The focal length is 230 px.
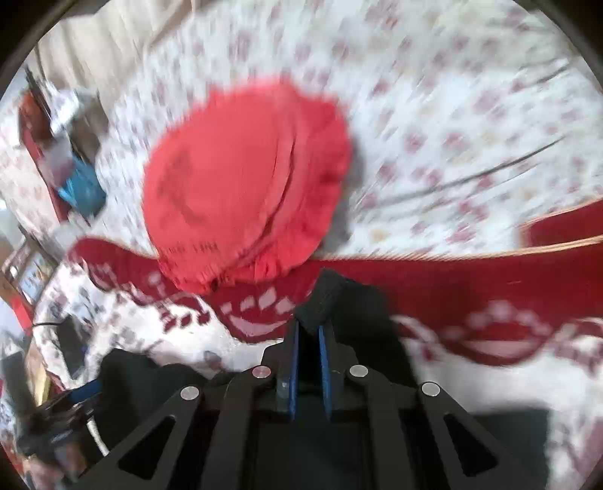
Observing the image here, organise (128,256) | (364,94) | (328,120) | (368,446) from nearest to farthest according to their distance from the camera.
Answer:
(368,446)
(328,120)
(364,94)
(128,256)

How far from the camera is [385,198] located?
0.297 meters

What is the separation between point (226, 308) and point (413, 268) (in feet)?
0.736

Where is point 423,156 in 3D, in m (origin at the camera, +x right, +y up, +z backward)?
(0.160, 0.147, -0.254)

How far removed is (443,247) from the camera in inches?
10.96

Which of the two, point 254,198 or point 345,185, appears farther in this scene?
point 345,185

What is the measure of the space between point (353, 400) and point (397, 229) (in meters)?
0.296

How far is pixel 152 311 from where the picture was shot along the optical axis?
1.010 feet

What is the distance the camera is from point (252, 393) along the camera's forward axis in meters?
0.064

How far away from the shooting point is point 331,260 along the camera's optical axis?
282mm

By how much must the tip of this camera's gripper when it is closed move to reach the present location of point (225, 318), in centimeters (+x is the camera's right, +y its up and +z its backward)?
(-9.3, -2.4, -13.2)

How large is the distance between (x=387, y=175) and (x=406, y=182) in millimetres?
28

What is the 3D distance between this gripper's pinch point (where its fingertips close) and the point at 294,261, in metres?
0.165

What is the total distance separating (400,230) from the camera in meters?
0.314

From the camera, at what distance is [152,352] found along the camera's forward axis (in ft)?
0.819

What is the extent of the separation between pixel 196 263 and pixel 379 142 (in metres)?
0.307

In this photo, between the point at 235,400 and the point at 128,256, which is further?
the point at 128,256

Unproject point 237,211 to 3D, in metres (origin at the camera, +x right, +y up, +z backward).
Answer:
(-0.080, 0.068, -0.269)

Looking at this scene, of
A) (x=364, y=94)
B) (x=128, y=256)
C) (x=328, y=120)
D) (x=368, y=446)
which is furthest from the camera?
(x=128, y=256)

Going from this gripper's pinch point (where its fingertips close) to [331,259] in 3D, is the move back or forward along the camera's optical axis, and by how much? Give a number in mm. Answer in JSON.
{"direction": "forward", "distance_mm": 153}

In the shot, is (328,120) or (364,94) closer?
(328,120)

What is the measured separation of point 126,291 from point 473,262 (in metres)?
0.601

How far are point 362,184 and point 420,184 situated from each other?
8.1cm

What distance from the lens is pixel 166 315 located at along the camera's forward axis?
29.1 cm

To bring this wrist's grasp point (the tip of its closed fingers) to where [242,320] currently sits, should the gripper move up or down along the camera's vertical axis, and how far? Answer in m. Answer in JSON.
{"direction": "down", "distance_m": 0.024}

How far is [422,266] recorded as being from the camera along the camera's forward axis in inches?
9.18

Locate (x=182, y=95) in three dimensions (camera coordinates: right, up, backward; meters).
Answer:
(-0.250, 0.355, -0.333)
